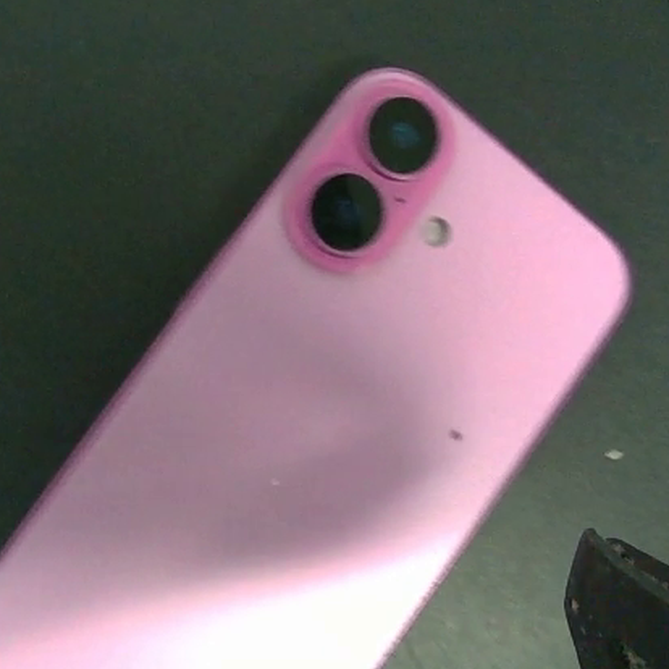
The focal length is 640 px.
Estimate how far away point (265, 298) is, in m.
0.115
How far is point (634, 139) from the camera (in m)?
0.133
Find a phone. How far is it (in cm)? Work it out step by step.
Pixel: (252, 522)
Opposite edges: (138, 367), (438, 581)
Size in the image = √((438 − 138)² + (581 − 367)²) = 369 px
True size ≈ 7.1 cm
Distance = focal length × true size ÷ size in the image = 640 × 7.1 ÷ 369 = 12.3 cm
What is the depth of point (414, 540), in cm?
12.2
